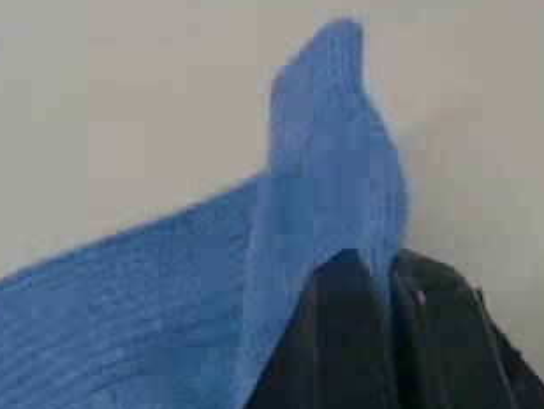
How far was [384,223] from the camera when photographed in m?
0.10

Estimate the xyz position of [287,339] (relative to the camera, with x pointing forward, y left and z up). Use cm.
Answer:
(7.2, -0.2, -1.4)

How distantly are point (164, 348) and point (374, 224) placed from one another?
0.05 meters

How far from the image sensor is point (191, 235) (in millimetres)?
138

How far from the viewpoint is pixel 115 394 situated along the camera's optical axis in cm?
12.3

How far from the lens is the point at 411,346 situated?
70mm

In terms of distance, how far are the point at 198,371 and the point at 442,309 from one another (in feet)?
0.20

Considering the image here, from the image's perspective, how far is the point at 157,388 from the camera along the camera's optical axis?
0.12 meters

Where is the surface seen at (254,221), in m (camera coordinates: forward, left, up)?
(0.125, 0.003, -0.003)

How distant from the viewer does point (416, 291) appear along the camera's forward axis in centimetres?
7.5

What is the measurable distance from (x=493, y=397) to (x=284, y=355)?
2.1cm

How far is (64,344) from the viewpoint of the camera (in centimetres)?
13.1

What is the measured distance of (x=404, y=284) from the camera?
7.8 centimetres

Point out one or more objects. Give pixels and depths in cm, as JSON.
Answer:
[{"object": "light blue sock", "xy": [51, 401], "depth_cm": 12.6}]
